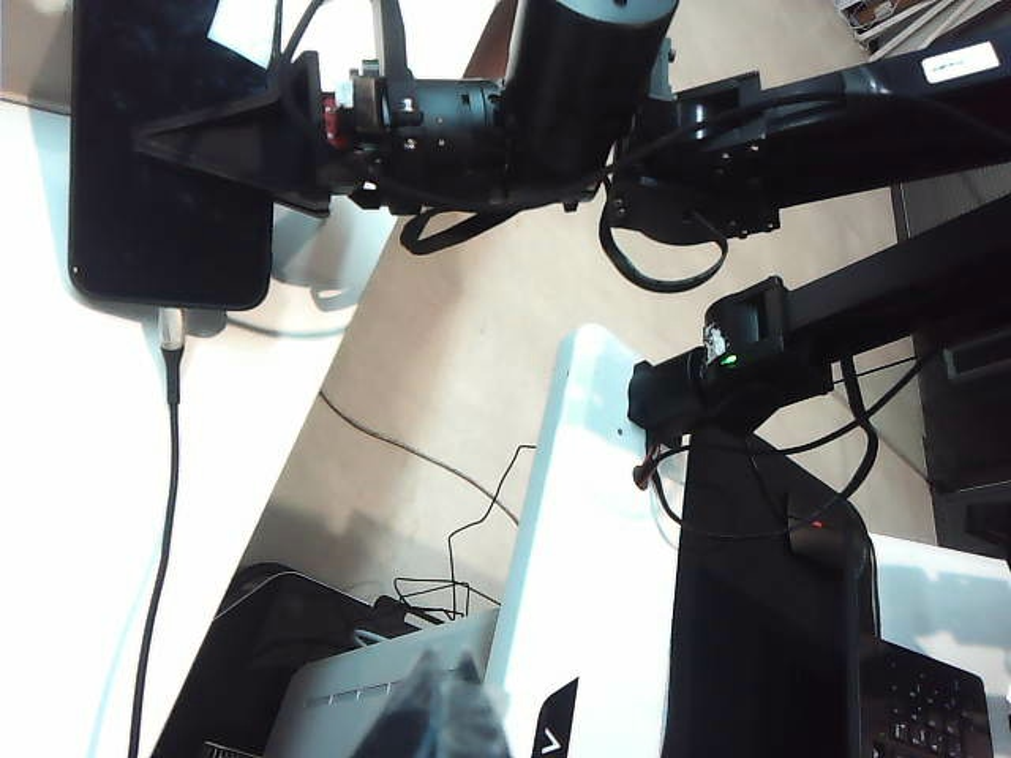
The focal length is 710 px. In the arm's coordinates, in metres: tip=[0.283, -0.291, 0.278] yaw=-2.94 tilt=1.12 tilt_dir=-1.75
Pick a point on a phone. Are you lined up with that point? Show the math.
Phone: at (171, 237)
Where the gripper would land if lowered vertically: (80, 715)
Gap right in the picture ≈ -0.022 m (as if seen from straight overhead; perspective puts the point's pixel right of the landing spot)
Gap up in the picture ≈ 0.192 m
Picture right, in the arm's axes = (cos(yaw), sin(yaw)) = (cos(-2.94), sin(-2.94)) = (-0.980, -0.200)
Picture up, in the arm's axes = (-sin(yaw), cos(yaw)) = (0.200, -0.980)
Move = gap right × picture right + gap up × picture up = -0.022 × (-0.980, -0.200) + 0.192 × (0.200, -0.980) = (0.060, -0.184) m
Target = tip + move = (0.283, -0.291) + (0.060, -0.184) = (0.343, -0.475) m
Length of the move = √(0.060² + (-0.184)²) = 0.194 m
Lined up (within 0.02 m)? 0.194 ≥ 0.02, so no
